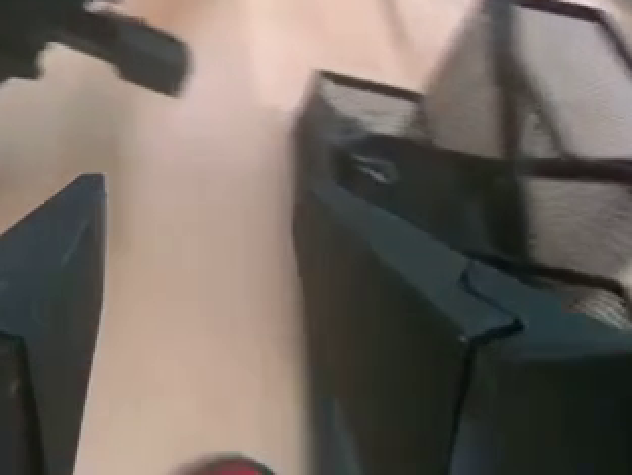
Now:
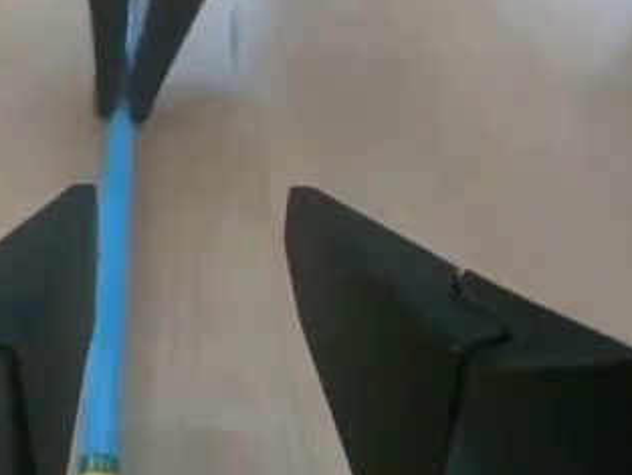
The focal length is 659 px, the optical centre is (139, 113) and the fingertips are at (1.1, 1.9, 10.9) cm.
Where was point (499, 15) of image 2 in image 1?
[170, 122]
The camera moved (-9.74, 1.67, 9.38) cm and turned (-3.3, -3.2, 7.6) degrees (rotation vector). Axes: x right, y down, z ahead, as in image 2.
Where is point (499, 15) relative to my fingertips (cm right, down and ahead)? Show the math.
In image 1: (170, 122)
Lens distortion: small
With the camera's turn undone = (170, 122) rotated by (3.3, 3.2, -7.6) degrees = (205, 77)
Disparity in x = 205 - 499 = -294 px
Pixels from centre = 205 - 139 = 66 px
Depth = (focal length · move right - pixels from centre · move ahead) / disparity = (659 · (-9.74) - 66 · 9.38) / (-294) = (-6418.66 - 619.08) / (-294) = -7037.74 / (-294) = 23.9 cm
Right of the camera ≈ 13.2 cm
Down from the camera ≈ -3.6 cm
Offset = (right, down, depth) - fingertips = (13.2, -3.6, 23.9) - (1.1, 1.9, 10.9) = (12.1, -5.5, 13.0) cm
Would closing now pinch that exact spot? no
